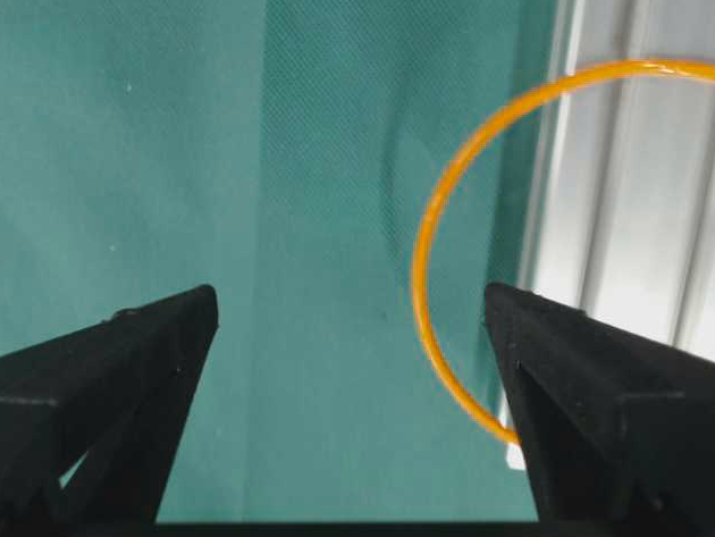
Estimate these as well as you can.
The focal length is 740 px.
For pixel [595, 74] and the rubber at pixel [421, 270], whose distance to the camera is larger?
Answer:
rubber at pixel [421, 270]
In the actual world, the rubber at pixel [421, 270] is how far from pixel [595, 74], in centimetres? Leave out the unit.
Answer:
8.1
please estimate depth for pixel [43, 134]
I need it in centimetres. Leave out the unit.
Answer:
24.7
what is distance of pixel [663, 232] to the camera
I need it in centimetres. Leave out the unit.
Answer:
22.3
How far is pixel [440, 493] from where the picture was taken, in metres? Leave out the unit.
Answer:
0.282
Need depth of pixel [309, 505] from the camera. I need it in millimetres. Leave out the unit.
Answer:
287
